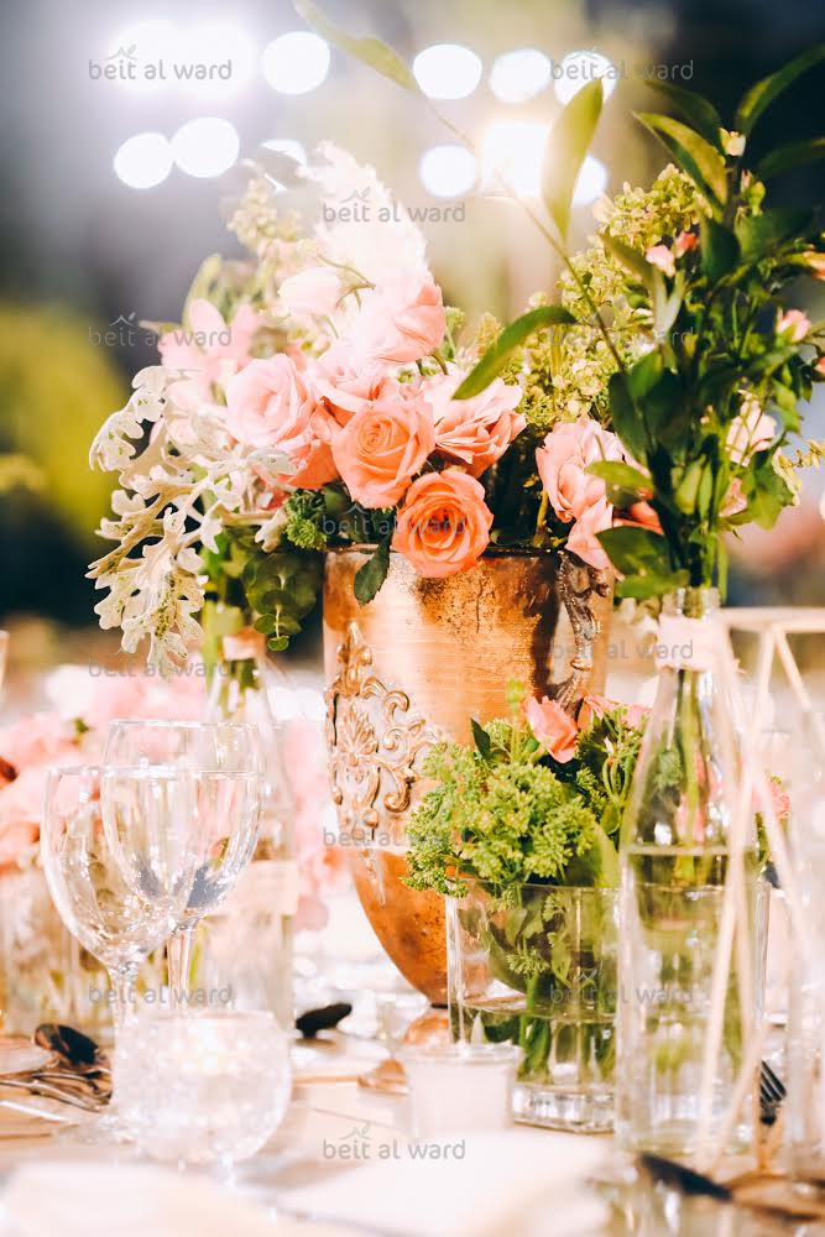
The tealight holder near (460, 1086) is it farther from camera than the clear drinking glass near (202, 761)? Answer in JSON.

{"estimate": false}

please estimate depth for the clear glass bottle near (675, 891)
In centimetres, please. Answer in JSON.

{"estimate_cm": 98.2}

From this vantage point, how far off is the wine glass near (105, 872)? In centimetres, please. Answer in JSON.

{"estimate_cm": 105.9}

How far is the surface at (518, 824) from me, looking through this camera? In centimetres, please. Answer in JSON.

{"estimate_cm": 104.1}

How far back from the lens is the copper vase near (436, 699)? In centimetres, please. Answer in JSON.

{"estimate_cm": 117.3}

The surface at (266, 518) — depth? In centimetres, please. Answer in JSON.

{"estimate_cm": 124.8}

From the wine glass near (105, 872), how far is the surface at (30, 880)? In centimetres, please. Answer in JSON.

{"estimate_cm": 20.5}

